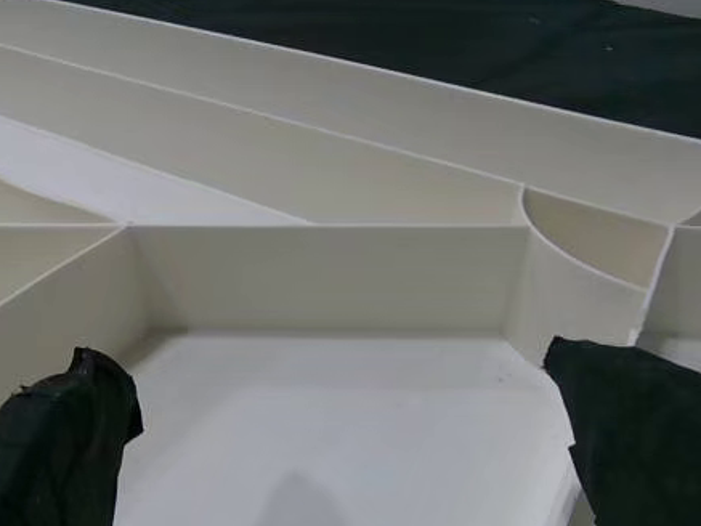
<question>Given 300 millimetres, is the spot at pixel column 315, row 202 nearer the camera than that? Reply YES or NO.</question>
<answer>YES.</answer>
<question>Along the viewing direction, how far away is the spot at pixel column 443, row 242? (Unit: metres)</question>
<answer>~0.176 metres.</answer>
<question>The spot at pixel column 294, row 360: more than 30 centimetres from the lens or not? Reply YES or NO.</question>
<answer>NO.</answer>
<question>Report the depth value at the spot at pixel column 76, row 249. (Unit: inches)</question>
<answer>~6.8 inches.</answer>
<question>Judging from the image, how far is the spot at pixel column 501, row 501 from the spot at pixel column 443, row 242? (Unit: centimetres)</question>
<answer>~6.7 centimetres.</answer>
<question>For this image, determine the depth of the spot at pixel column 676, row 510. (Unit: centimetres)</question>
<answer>~7.4 centimetres.</answer>
